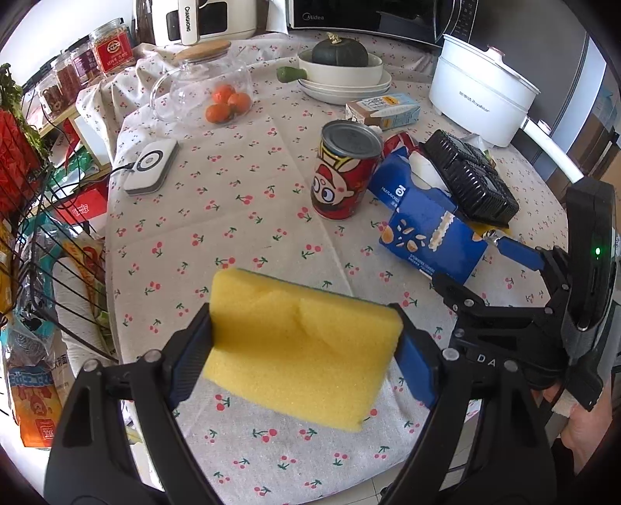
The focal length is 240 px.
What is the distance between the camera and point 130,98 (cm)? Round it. 33 cm.
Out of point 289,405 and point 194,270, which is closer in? Point 289,405.
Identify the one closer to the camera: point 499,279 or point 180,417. Point 180,417.
